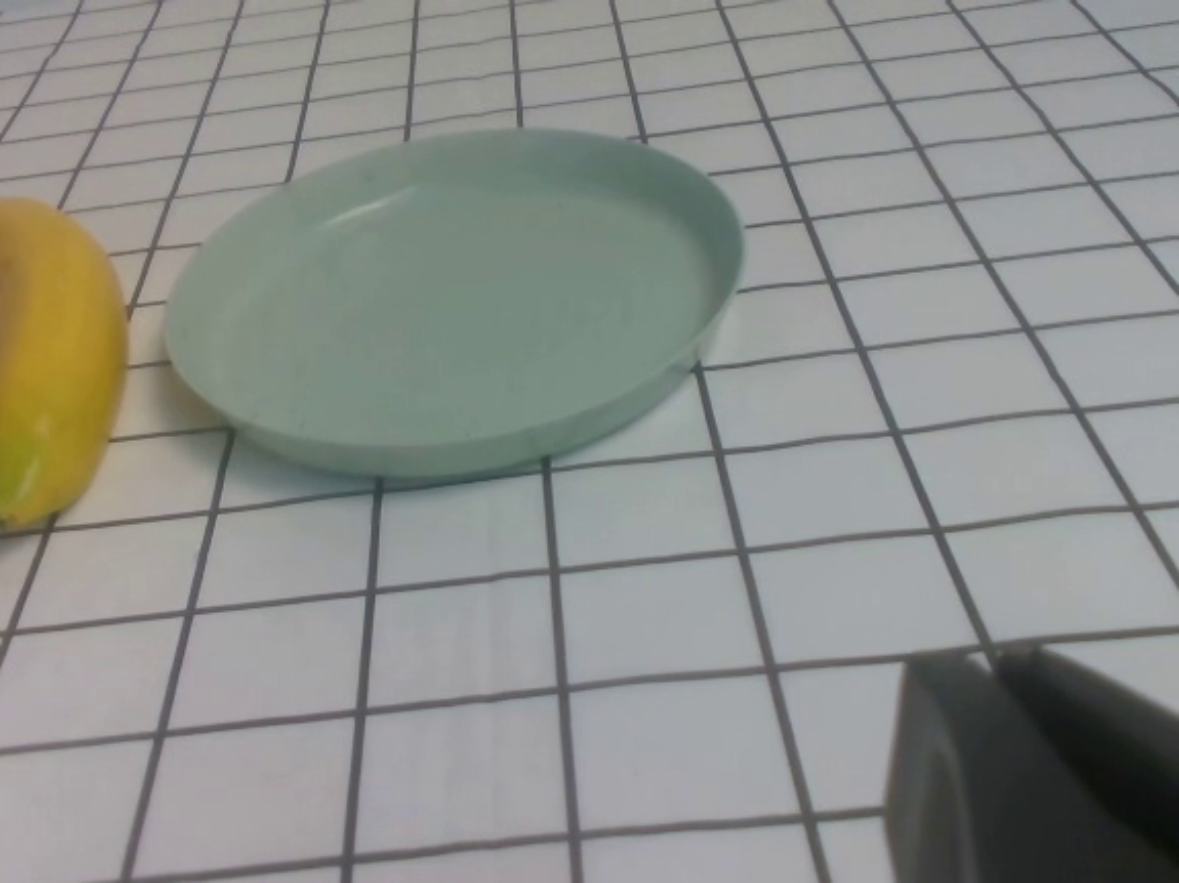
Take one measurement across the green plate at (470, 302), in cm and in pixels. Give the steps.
Actual span: about 17.3 cm
Opposite edges: (166, 337), (739, 274)
Span in the image = sqrt((739 - 166)^2 + (337 - 274)^2) = 576 px
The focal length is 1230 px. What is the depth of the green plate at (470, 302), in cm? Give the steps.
Depth = focal length * actual span / span in the image = 1230 * 17.3 / 576 = 36.9 cm
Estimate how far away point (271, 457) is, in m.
0.351
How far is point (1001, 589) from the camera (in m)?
0.281
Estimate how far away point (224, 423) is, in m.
0.365
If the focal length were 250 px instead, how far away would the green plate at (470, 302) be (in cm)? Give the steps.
Depth = focal length * actual span / span in the image = 250 * 17.3 / 576 = 7.5 cm
